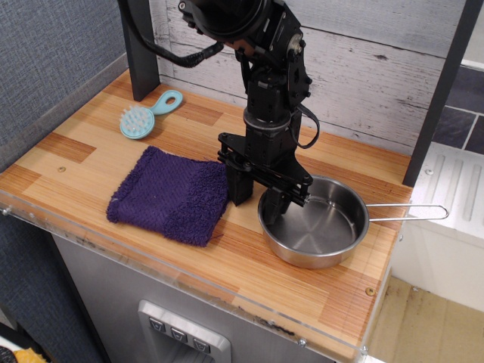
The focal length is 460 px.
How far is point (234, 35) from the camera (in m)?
0.268
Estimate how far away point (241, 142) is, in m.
0.428
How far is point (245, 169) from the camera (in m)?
0.430
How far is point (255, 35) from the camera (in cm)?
29.1
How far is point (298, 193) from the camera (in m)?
0.403
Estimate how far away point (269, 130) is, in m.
0.370
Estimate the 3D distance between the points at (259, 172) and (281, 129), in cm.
6.3
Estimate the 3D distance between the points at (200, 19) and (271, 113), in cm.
11.4
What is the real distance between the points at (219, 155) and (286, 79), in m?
0.127
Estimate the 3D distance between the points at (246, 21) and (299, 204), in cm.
18.9
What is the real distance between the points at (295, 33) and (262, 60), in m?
0.030
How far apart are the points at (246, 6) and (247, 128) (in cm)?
14.2
